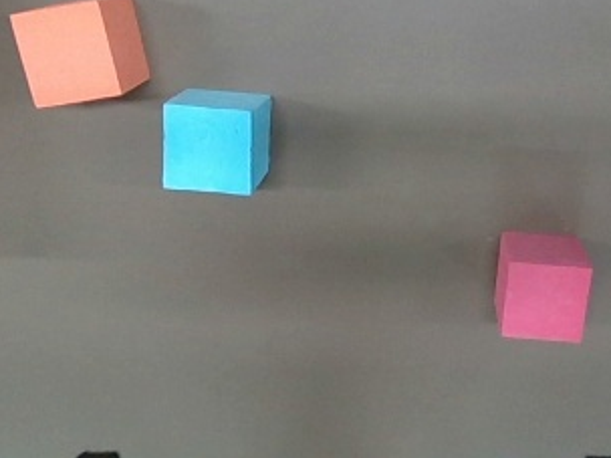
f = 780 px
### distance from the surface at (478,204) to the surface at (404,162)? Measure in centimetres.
about 6.6 centimetres

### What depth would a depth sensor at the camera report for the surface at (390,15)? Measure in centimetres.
about 54.2 centimetres

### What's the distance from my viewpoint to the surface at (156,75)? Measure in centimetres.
about 58.3 centimetres

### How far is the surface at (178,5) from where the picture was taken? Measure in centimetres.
about 56.1 centimetres

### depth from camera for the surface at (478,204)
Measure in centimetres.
about 58.5 centimetres

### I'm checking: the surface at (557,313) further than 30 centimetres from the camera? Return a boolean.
true

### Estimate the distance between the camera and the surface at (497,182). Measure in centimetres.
about 57.6 centimetres

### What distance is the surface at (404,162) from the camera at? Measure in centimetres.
about 58.1 centimetres

